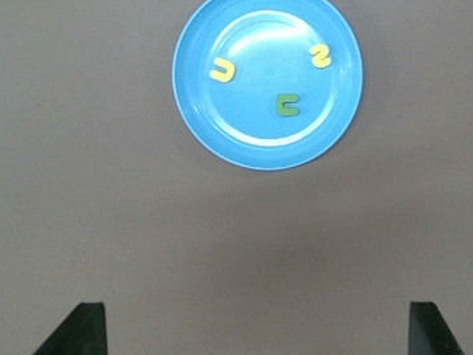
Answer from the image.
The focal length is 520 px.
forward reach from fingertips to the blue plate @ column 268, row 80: 39.5 cm
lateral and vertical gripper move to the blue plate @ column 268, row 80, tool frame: left: 1.5 cm and up: 7.0 cm
